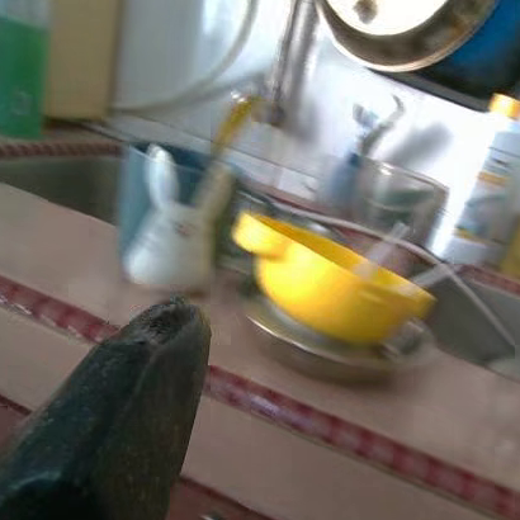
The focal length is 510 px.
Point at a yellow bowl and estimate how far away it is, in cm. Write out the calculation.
Location: (305, 273)
Opposite edges: (233, 236), (399, 325)
Size in pixels = √((399 - 233)² + (325 - 236)²) = 188 px
Actual size ≈ 11.9 cm
Distance from the camera = focal length · actual size / size in pixels = 510 · 11.9 / 188 = 32.3 cm
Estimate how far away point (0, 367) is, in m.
0.324
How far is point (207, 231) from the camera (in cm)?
34.4
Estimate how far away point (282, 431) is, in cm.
28.5
